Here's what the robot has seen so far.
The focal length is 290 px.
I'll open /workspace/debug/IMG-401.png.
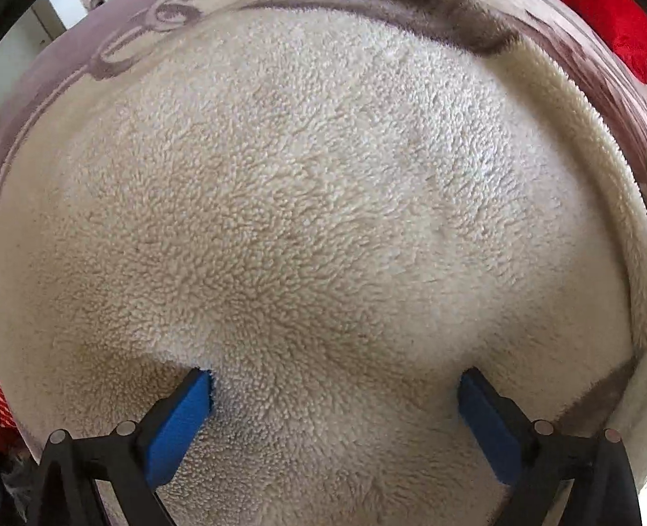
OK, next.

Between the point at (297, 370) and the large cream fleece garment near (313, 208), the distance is 59 millimeters.
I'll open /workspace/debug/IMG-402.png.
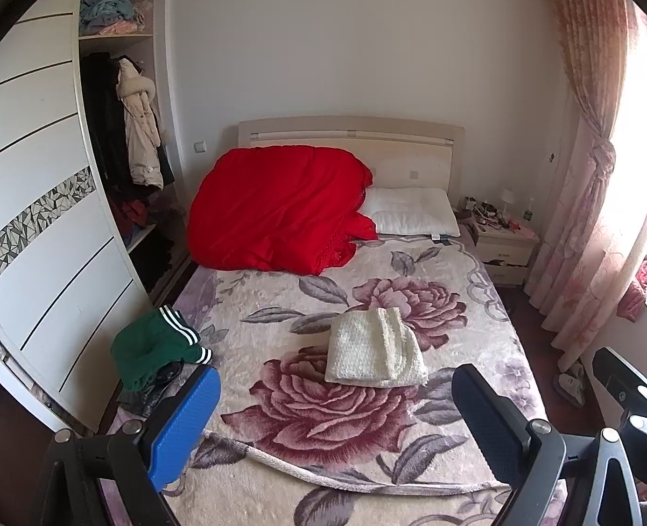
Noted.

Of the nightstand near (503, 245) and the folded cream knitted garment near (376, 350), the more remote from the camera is the nightstand.
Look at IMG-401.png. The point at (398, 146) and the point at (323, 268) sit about 59 millimeters from each other.
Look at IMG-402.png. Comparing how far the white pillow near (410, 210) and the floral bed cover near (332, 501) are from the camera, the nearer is the floral bed cover.
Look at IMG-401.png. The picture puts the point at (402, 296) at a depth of 99 millimeters.
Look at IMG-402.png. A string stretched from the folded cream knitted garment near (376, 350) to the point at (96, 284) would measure 1306 millimeters.
